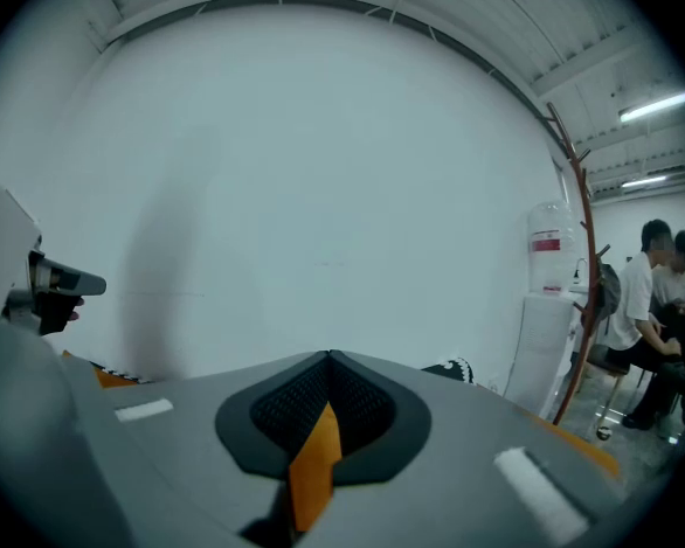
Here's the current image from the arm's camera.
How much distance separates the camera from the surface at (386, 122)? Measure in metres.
around 0.49m
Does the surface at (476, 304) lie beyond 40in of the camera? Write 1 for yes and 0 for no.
0
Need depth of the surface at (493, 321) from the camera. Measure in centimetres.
around 65cm
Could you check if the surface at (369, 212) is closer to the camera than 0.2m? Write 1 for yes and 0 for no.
0
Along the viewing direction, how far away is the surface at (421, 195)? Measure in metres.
around 0.53m
